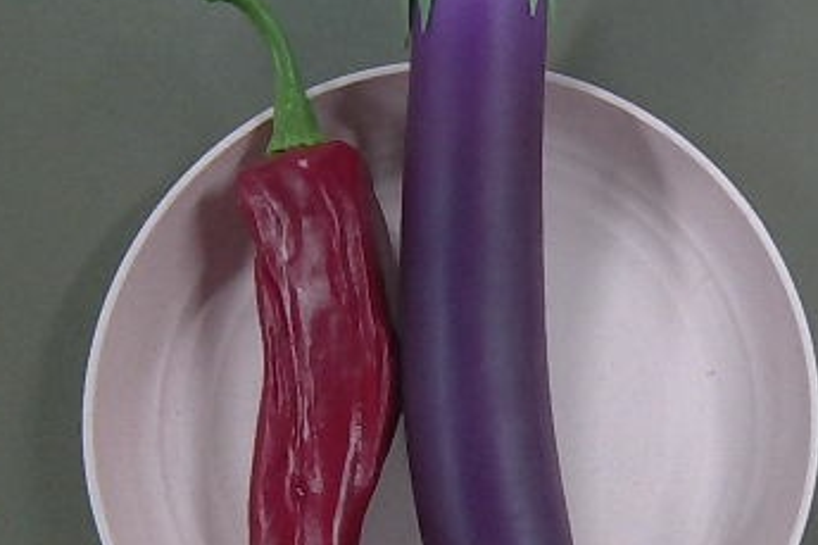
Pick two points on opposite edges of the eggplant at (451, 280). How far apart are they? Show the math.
Actual span ≈ 3.7 cm
Edges: (401, 283), (544, 276)
Span in pixels = √((544 - 401)² + (283 - 276)²) = 143 px
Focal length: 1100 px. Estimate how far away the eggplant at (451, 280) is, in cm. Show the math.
Distance from the camera = focal length × actual span / span in pixels = 1100 × 3.7 / 143 = 28.5 cm
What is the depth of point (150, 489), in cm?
30.3
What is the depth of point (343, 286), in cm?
28.8
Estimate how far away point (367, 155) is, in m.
0.32
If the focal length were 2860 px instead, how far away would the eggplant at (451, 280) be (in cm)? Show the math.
Distance from the camera = focal length × actual span / span in pixels = 2860 × 3.7 / 143 = 74.0 cm
